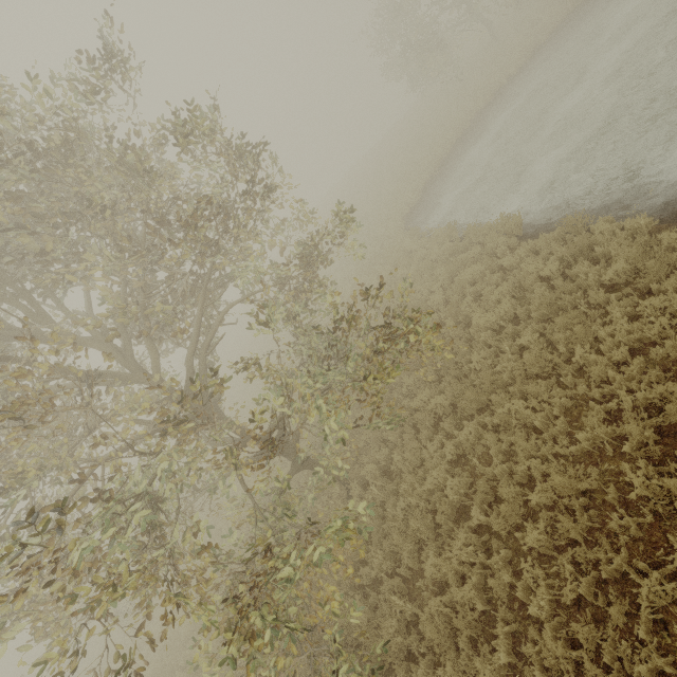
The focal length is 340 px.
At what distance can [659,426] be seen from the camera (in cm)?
543

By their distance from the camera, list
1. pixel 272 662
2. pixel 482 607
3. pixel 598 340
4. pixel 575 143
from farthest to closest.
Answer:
pixel 575 143, pixel 598 340, pixel 482 607, pixel 272 662

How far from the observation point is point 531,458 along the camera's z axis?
6.69 m

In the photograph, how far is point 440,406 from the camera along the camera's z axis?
29.2 ft

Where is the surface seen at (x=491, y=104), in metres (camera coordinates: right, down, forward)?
(8.66, -13.28, 19.19)

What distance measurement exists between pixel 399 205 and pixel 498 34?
15638mm

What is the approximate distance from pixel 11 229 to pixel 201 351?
405 centimetres

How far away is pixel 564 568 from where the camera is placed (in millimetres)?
5367

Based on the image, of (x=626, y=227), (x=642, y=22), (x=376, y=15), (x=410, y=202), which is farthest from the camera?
(x=376, y=15)

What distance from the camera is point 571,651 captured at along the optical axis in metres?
4.68

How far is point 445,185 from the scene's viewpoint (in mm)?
17875

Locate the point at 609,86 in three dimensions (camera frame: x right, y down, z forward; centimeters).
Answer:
(951, -884, 1187)

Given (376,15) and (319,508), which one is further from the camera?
(376,15)

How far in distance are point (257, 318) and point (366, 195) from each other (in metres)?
25.4

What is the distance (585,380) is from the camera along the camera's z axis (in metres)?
6.72

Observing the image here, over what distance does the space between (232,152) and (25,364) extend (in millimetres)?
5581

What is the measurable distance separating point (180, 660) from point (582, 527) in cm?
1371

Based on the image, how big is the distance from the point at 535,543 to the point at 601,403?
2.81m

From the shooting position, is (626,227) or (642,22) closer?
(626,227)

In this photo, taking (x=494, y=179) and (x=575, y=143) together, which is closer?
(x=575, y=143)

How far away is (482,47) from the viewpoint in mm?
25719

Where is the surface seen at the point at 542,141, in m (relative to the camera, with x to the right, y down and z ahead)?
(7.97, -7.72, 13.25)

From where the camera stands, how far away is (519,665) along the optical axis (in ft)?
16.9
